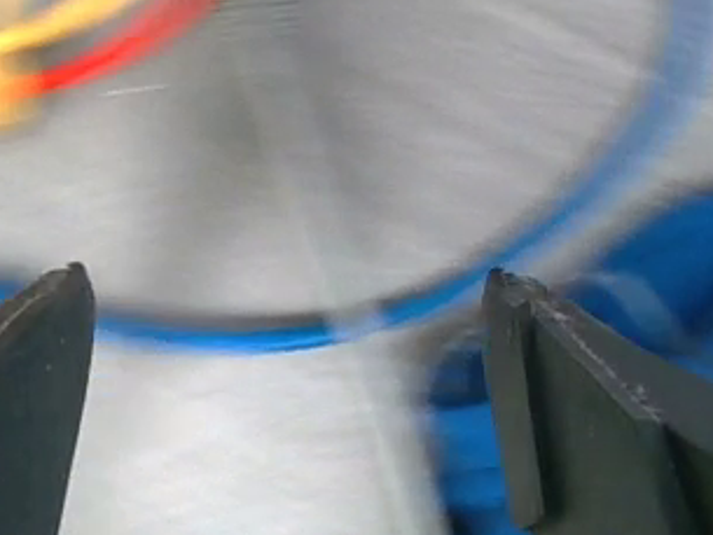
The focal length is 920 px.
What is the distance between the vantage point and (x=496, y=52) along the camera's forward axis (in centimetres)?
24.5

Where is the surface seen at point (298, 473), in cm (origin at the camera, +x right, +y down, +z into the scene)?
(-1.7, 5.8, 26.5)

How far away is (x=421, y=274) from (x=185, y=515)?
96 millimetres

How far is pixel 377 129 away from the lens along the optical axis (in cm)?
24.6

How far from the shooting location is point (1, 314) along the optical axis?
4.71 inches

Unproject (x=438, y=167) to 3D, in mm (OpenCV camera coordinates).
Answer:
(22, -28, 250)

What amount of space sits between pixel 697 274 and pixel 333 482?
0.382 ft

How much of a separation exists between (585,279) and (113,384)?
135 millimetres

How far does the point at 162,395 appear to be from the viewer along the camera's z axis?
0.257m

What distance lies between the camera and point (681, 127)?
0.832ft

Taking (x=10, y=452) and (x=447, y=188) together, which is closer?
(x=10, y=452)

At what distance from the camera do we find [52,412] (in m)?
0.125

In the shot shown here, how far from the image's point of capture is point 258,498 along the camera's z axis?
266 mm

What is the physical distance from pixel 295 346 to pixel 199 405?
3.2 cm

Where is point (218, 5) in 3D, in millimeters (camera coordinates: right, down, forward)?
(-36, -69, 236)

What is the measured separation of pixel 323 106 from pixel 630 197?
0.291 ft

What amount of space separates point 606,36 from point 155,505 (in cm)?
18.1

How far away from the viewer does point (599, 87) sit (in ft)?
0.818

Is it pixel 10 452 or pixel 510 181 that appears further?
pixel 510 181

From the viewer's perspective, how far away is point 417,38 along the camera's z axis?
24.2 centimetres
